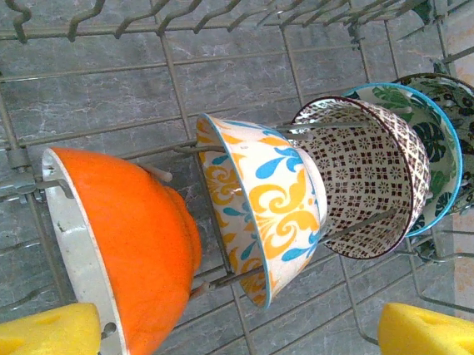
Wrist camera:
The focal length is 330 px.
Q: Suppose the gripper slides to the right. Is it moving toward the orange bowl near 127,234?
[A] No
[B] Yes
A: [A] No
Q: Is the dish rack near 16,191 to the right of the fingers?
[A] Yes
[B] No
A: [B] No
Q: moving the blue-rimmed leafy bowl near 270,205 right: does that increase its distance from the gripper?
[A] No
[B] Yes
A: [B] Yes
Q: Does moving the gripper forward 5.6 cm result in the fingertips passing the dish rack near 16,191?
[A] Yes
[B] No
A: [B] No
